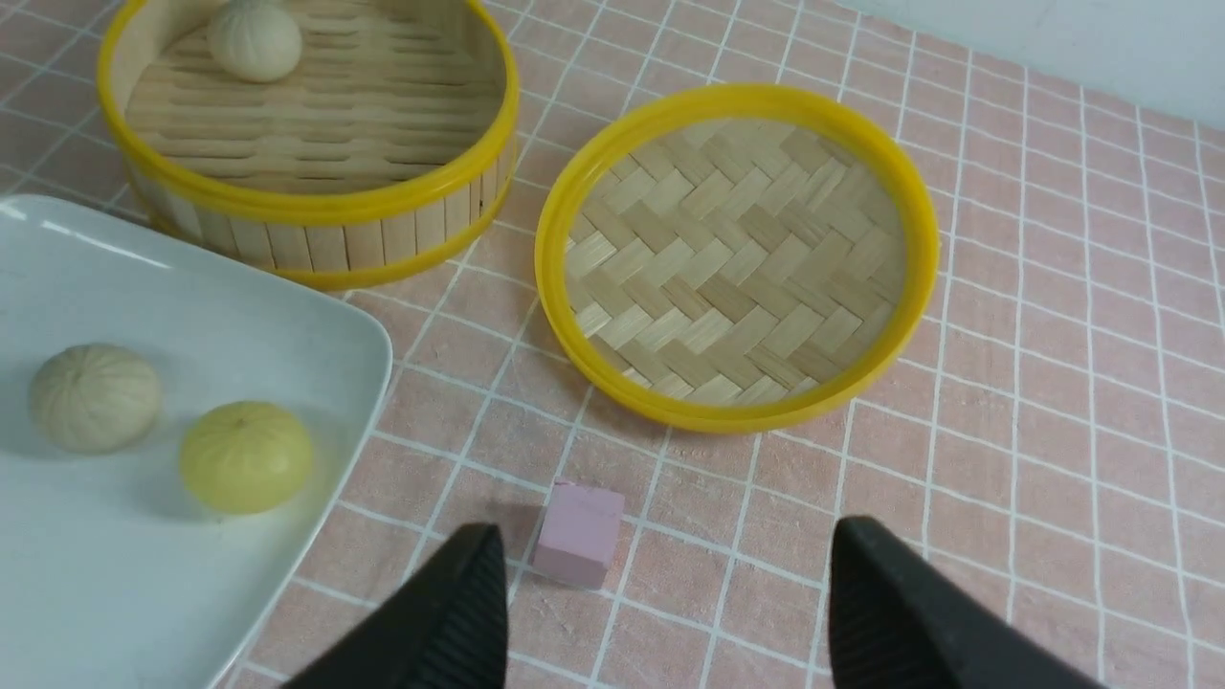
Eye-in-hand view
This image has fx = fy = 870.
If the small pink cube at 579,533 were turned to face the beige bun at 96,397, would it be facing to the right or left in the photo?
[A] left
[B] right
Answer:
[A] left
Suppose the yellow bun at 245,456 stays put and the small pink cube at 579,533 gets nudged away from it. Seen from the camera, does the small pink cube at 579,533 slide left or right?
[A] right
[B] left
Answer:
[A] right
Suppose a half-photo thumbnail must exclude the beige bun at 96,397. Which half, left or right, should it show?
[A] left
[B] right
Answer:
[B] right
